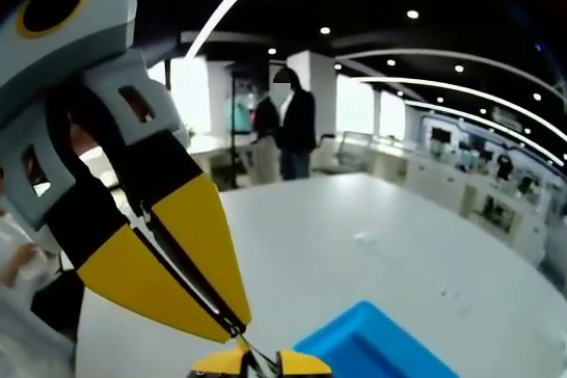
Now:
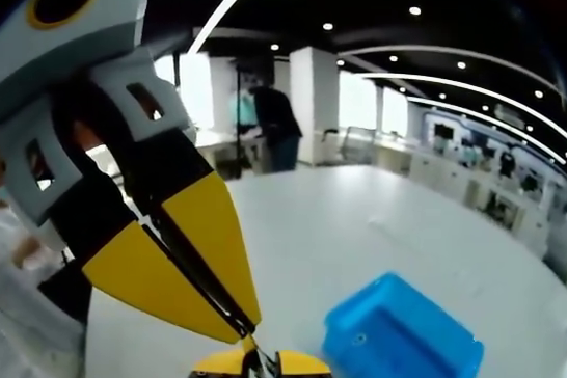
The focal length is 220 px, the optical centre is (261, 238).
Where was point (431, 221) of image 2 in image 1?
[423, 234]
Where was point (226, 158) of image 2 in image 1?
[222, 164]
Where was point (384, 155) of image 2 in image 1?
[381, 159]
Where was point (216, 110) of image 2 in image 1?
[213, 116]
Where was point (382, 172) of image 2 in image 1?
[377, 181]
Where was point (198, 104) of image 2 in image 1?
[195, 109]
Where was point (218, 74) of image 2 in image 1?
[214, 78]
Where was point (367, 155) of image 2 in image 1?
[363, 160]
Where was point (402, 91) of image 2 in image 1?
[400, 95]
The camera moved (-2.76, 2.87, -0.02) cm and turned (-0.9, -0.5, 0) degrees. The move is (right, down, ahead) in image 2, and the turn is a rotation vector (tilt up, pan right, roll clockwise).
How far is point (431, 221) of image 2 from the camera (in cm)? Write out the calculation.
Match in image 1: (423, 234)
Lens distortion: too large to triangulate
Estimated depth ~ 48.0 cm
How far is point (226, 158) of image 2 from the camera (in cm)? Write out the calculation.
Match in image 1: (222, 164)
Lens distortion: small
With the camera's turn undone = (222, 164) rotated by (0.9, 0.5, 0) degrees = (224, 160)
Shift in x = 224 - 226 = -2 px, too small to triangulate
Estimated depth ~ 228.1 cm
